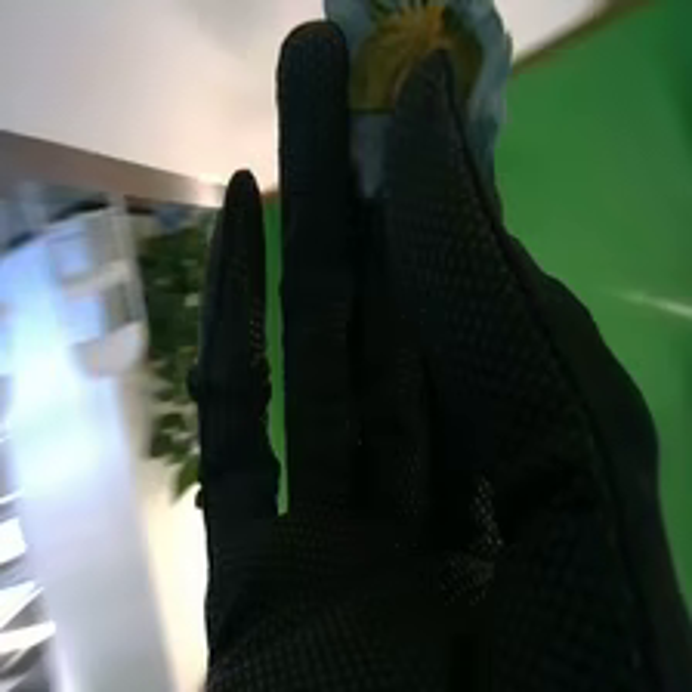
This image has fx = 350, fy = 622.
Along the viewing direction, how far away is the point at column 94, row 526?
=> 2.62 m
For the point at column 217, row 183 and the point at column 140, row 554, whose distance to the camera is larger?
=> The point at column 140, row 554
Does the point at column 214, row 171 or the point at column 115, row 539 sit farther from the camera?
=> The point at column 115, row 539
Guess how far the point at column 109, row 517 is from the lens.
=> 2.62 m
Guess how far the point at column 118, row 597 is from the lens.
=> 2.66 m
